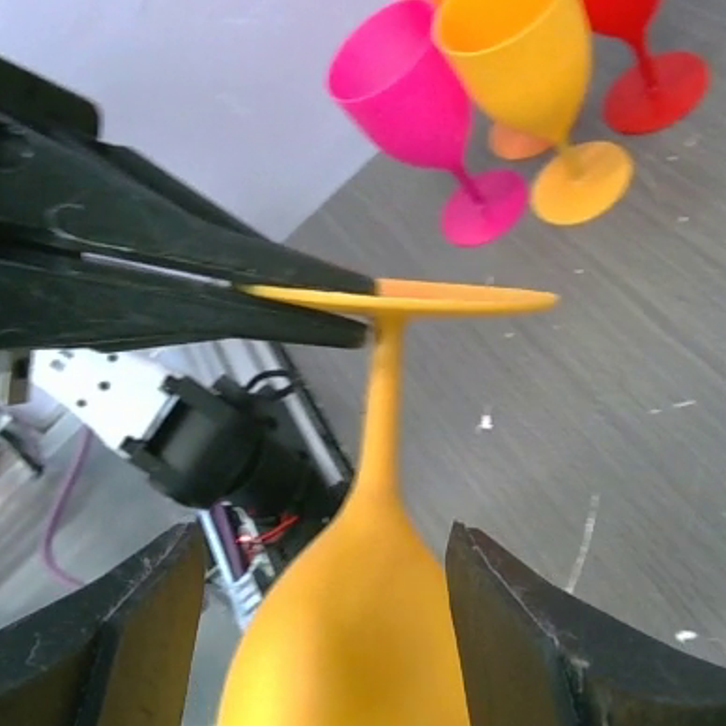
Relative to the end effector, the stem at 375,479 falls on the right.
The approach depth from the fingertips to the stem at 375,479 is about 3 cm.
